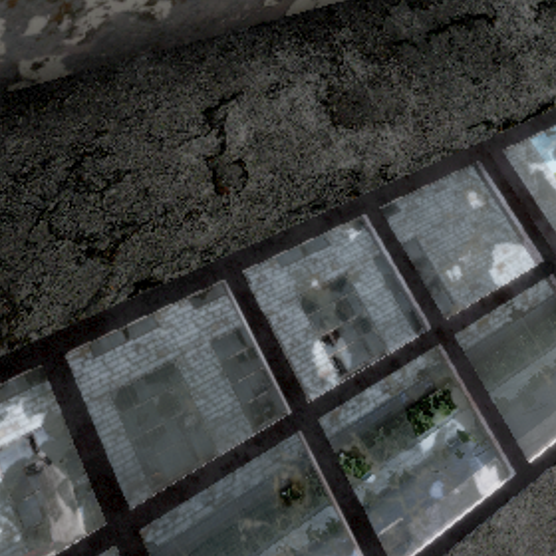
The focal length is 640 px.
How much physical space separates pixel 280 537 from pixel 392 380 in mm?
11108

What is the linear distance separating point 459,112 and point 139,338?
78.0ft

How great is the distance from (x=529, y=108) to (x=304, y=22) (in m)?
2.35

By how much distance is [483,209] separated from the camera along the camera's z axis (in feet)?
112

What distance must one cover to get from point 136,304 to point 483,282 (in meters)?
30.6

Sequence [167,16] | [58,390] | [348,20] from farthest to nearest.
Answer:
[348,20]
[167,16]
[58,390]

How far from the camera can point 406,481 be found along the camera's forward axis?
19.0 m

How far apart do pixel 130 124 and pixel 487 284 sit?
100 ft

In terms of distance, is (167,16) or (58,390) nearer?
(58,390)

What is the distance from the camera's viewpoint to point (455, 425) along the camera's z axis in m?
22.0

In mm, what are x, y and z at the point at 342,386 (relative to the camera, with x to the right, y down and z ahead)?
(479, 739, 4767)

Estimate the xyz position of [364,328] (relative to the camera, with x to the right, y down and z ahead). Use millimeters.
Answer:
(5988, 3104, 44208)

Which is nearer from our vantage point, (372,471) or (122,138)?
(122,138)

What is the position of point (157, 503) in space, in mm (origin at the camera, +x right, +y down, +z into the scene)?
(-731, 1348, 4279)

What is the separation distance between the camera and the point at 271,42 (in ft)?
17.6

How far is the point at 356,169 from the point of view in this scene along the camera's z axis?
524 centimetres

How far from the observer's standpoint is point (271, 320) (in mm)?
29549

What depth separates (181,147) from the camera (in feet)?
16.1

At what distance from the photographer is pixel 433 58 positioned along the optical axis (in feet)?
19.0

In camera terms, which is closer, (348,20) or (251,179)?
(251,179)

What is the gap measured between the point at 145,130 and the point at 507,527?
3.91 m

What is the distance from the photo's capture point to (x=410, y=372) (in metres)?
30.6

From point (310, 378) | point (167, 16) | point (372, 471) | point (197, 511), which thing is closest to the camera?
point (167, 16)
